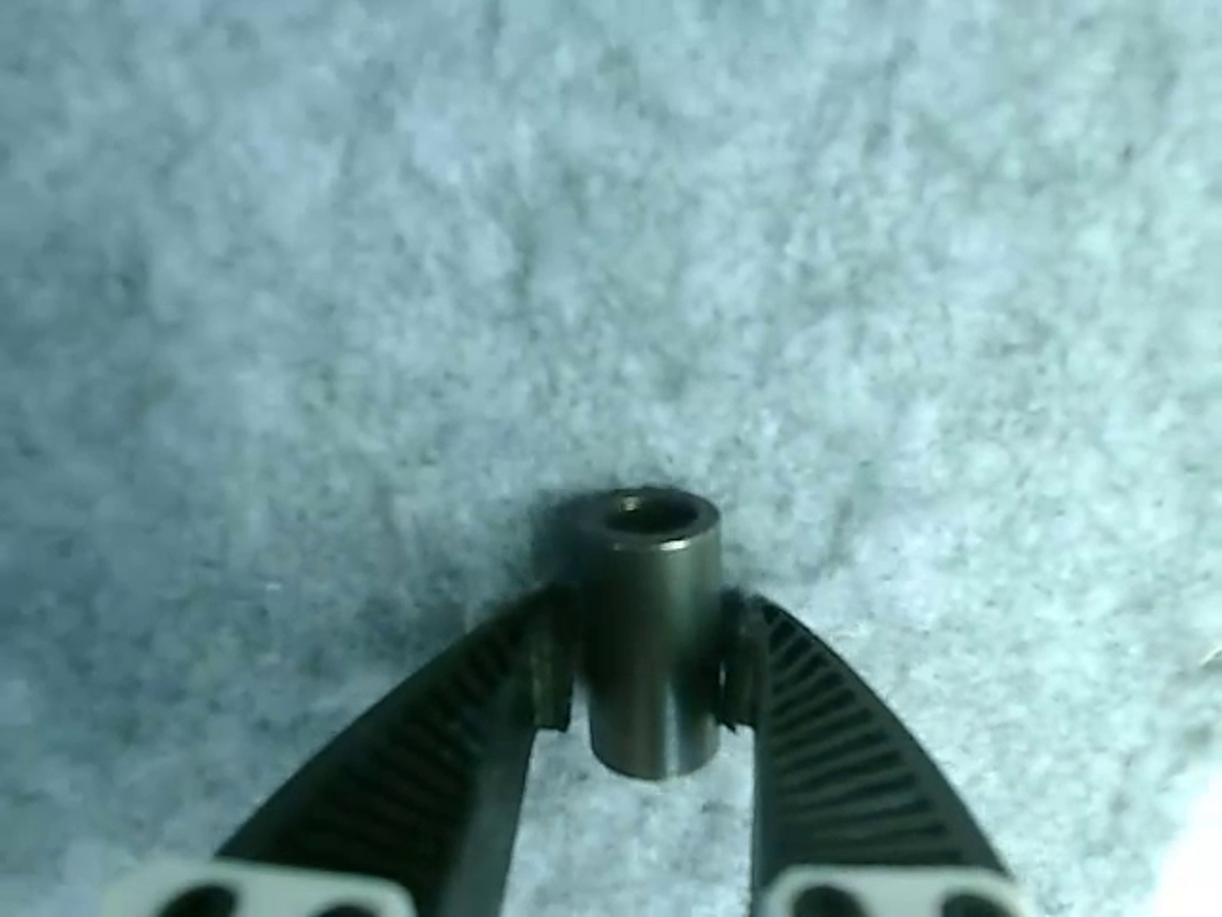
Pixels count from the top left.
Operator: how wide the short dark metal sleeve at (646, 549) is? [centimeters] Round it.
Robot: It measures about 2cm.
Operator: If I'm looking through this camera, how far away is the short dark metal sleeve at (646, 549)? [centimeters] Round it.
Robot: It's about 10cm away.
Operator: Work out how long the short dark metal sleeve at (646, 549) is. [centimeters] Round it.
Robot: Roughly 4cm.
